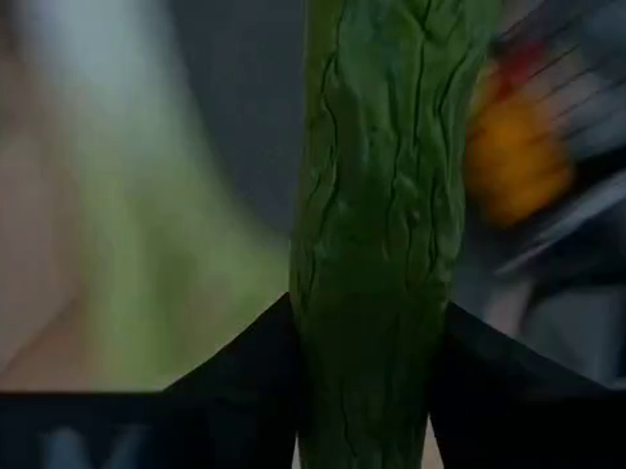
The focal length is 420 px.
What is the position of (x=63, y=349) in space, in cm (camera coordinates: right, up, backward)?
(-13.3, -6.2, -22.6)

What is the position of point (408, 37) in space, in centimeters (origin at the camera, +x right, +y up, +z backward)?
(1.5, 3.1, -6.5)

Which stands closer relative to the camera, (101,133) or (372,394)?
(372,394)

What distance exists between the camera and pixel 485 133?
1.361ft

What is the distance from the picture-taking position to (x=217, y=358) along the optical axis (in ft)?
0.225

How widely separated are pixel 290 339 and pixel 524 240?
1.634ft

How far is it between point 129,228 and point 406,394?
0.648 ft

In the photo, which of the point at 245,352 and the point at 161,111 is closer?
the point at 245,352

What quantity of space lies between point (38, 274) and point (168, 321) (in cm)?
7.2

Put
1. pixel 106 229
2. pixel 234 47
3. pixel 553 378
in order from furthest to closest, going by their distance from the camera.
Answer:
pixel 234 47 > pixel 106 229 > pixel 553 378

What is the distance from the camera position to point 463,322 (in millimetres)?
83

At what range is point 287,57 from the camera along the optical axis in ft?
1.135

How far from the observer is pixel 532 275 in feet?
1.641

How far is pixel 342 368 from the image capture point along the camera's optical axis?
79mm

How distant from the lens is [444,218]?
0.073 m

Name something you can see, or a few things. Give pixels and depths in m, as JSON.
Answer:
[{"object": "dark green cucumber", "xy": [378, 196], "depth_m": 0.071}]

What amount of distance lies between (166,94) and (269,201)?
0.100 meters

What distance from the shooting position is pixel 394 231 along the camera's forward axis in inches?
2.86
